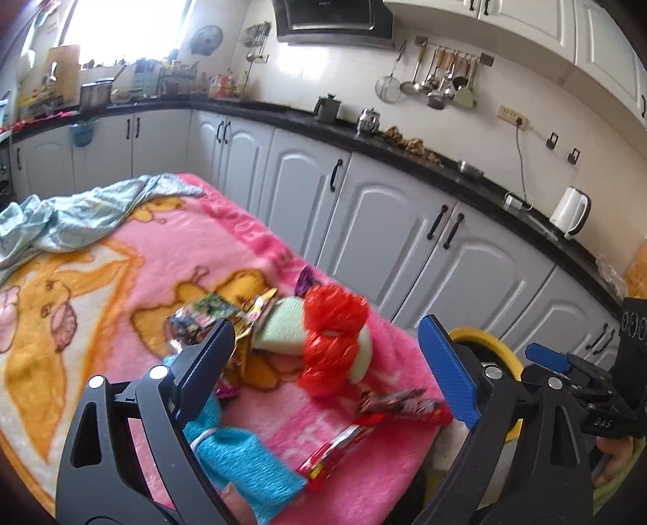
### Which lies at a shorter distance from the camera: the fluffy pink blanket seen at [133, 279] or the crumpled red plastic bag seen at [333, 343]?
crumpled red plastic bag

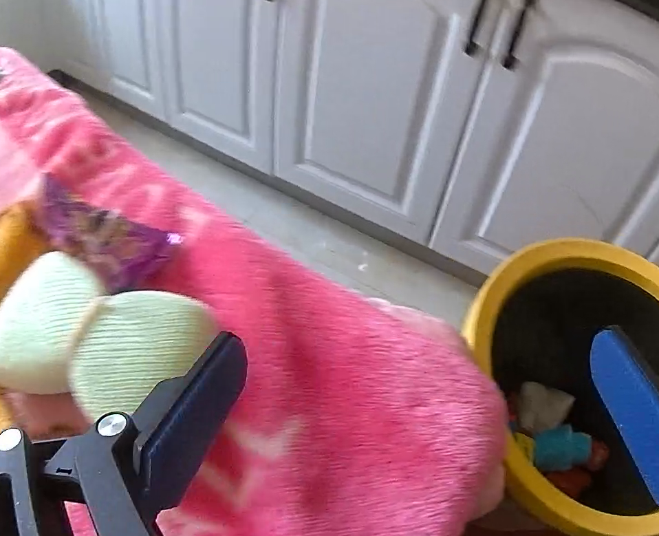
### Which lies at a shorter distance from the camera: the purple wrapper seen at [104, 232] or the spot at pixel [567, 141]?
purple wrapper seen at [104, 232]

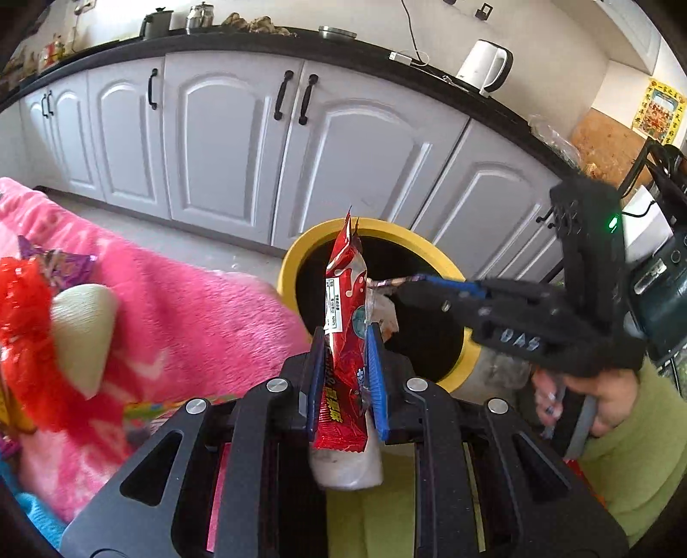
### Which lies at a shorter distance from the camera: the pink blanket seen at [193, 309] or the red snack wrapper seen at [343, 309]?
red snack wrapper

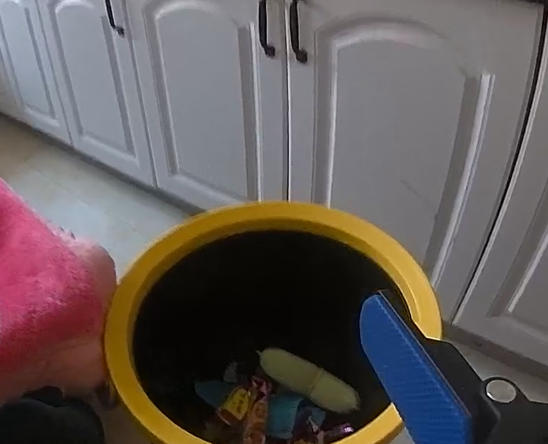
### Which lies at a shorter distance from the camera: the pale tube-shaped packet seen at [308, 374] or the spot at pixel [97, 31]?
pale tube-shaped packet seen at [308, 374]

